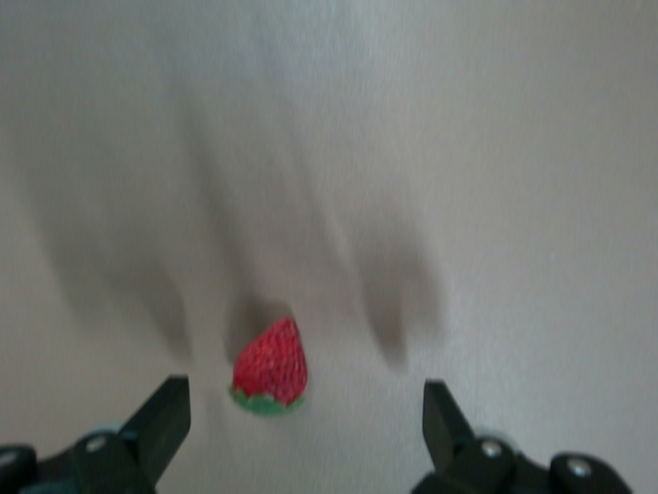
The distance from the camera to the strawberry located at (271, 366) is 15.0 cm.
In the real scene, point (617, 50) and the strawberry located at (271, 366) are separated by 17.9 cm, point to point.
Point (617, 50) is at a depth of 15.2 cm.
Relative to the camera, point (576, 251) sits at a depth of 16.3 cm.
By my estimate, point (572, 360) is 16.9 cm from the camera.
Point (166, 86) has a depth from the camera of 15.7 cm.
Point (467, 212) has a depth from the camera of 16.1 cm.
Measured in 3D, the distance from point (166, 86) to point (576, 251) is 17.9 cm.
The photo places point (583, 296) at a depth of 16.5 cm.
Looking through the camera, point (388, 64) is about 15.4 cm away.
